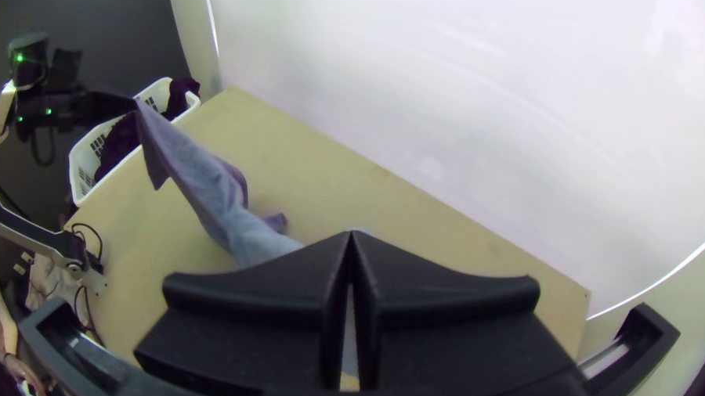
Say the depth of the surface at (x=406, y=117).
62.1 centimeters
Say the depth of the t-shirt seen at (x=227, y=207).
27.4 centimeters
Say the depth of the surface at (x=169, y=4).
95.7 centimeters
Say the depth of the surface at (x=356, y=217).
53.6 centimeters
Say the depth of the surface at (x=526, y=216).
57.8 centimeters
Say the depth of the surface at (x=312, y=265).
6.3 centimeters
